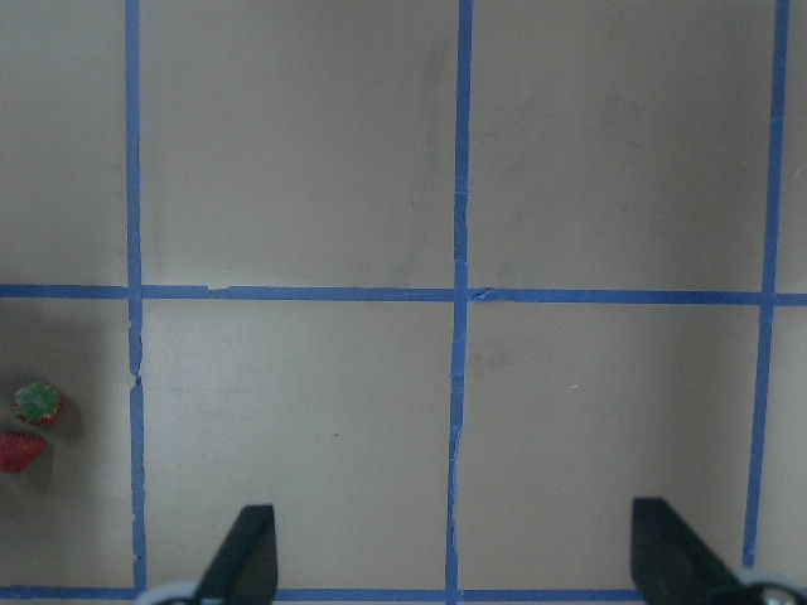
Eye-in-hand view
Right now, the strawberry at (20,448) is 396 mm from the gripper tips.
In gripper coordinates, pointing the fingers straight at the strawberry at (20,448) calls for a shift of 294 mm to the left and 74 mm down.
